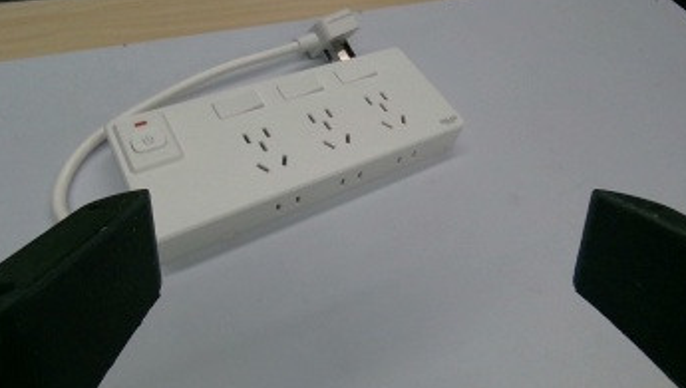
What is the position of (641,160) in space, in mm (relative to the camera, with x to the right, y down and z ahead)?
(237, -27, 343)

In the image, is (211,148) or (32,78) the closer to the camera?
(211,148)

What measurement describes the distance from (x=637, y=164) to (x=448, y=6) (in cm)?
21.5

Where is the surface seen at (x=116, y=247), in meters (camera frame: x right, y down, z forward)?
(-0.040, 0.009, 0.075)

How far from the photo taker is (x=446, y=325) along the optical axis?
0.23 metres

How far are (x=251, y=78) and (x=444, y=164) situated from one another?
0.15 meters

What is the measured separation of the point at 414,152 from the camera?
0.931 feet

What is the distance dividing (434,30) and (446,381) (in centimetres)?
29.6

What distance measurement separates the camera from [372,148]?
0.27 m

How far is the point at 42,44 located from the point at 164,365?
0.28m

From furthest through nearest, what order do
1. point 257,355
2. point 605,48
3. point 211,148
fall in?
point 605,48, point 211,148, point 257,355

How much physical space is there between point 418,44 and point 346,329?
0.26 m

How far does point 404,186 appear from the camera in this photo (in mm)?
282

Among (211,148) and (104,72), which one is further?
(104,72)

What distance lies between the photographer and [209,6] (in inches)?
15.28

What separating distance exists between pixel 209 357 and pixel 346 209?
11.3cm

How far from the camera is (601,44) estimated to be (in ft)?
1.41

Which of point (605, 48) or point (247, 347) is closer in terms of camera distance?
point (247, 347)

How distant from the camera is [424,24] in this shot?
0.39m

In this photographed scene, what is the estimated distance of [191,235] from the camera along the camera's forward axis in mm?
222

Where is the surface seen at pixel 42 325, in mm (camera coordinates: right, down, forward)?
(-42, 18, 59)

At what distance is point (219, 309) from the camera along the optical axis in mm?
220

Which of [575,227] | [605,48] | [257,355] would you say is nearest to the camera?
[257,355]
